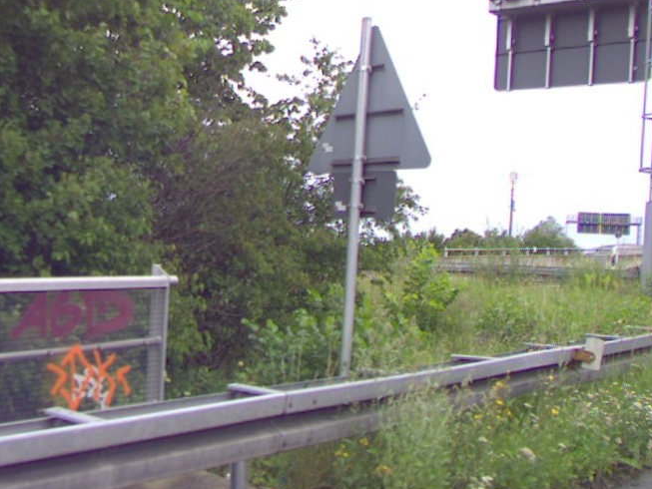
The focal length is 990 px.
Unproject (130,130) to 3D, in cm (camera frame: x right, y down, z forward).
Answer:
(-146, -84, 740)

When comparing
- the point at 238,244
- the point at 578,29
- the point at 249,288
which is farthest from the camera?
the point at 578,29

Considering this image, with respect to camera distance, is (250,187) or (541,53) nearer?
(250,187)

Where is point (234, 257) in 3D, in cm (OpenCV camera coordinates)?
(-85, 12, 923)

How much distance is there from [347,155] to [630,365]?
315 centimetres

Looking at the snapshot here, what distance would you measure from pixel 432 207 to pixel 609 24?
17.1m

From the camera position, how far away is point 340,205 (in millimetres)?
7680

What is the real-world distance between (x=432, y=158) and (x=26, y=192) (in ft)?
9.22

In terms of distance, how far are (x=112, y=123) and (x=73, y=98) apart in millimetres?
424

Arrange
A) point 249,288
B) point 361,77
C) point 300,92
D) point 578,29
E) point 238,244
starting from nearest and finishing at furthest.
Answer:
point 361,77, point 249,288, point 238,244, point 300,92, point 578,29

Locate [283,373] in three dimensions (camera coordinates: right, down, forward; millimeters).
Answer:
(-352, 973, 7966)

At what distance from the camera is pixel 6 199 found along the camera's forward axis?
6386mm

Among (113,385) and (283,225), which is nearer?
(113,385)

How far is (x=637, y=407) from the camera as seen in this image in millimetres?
7628

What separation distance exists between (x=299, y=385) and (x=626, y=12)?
2022 centimetres

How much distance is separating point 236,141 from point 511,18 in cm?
2000

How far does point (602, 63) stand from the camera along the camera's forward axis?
26120 mm

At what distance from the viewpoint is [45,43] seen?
6581 mm

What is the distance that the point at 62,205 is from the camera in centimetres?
697

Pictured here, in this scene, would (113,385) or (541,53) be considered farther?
(541,53)

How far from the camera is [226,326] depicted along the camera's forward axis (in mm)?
8824

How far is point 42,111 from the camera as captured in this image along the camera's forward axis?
691 centimetres

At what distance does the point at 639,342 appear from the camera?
29.5ft
